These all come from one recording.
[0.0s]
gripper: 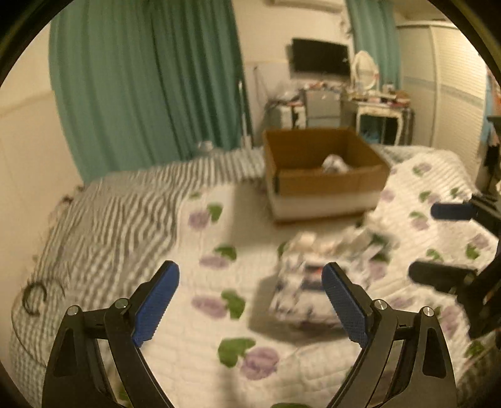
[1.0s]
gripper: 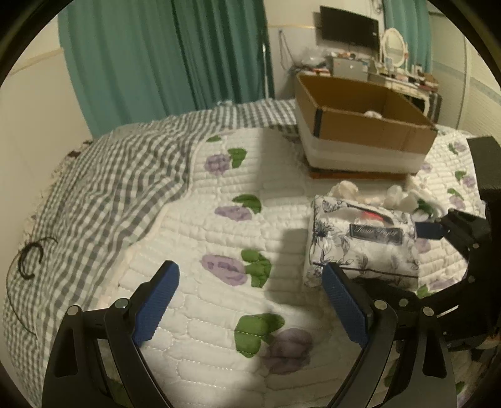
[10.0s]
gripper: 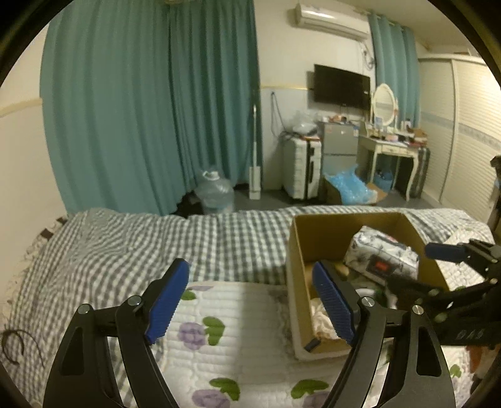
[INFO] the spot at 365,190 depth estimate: 53.4 in
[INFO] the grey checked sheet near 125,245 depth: 14.9 in
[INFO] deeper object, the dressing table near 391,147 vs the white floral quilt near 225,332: the dressing table
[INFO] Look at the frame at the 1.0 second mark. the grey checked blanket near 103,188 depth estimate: 10.1 in
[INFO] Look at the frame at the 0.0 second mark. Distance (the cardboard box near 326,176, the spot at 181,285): 9.9 in
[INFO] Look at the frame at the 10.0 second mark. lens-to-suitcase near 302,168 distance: 65.5 in
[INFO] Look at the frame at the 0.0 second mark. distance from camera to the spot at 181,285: 9.2 in
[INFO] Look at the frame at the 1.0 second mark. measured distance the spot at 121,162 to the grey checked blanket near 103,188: 2.2 in
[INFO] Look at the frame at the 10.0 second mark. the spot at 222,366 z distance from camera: 7.8 in
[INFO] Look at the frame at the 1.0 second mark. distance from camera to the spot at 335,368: 3.8 in
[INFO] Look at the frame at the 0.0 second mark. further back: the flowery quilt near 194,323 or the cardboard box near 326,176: the cardboard box
